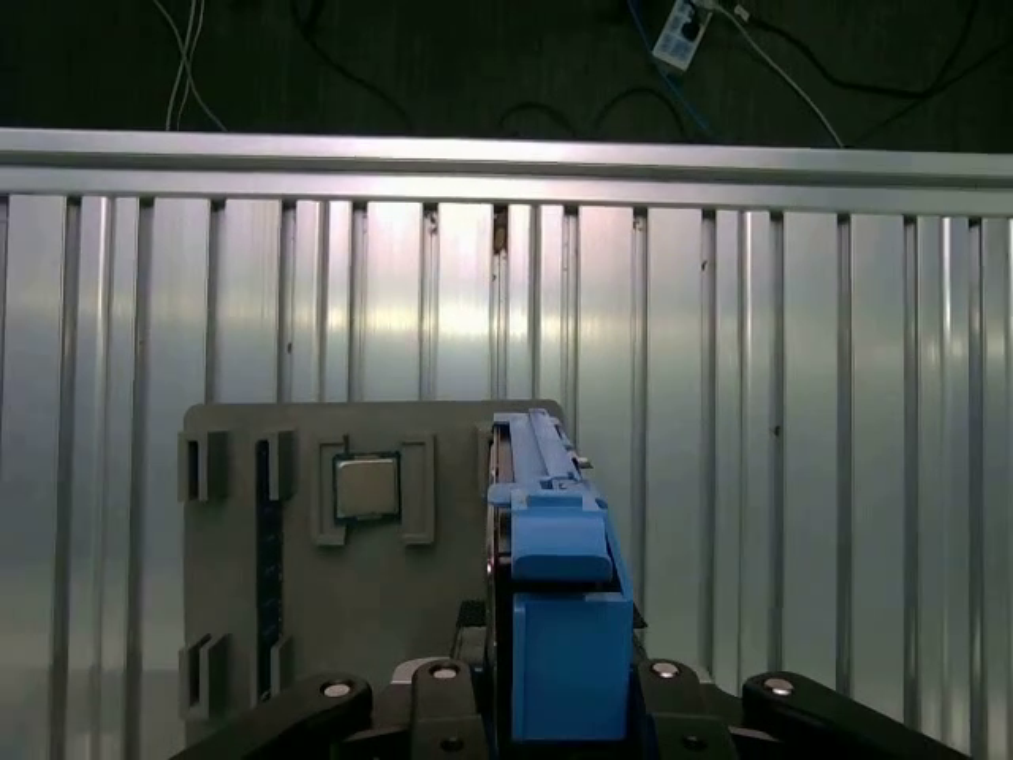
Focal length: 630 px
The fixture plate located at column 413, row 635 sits 34.2 cm from the camera.
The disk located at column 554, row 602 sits 10.9 cm from the camera.
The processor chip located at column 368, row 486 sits 33.4 cm from the camera.
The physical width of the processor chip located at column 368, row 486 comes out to 3.2 cm.
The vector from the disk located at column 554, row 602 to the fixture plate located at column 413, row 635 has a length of 25.9 cm.
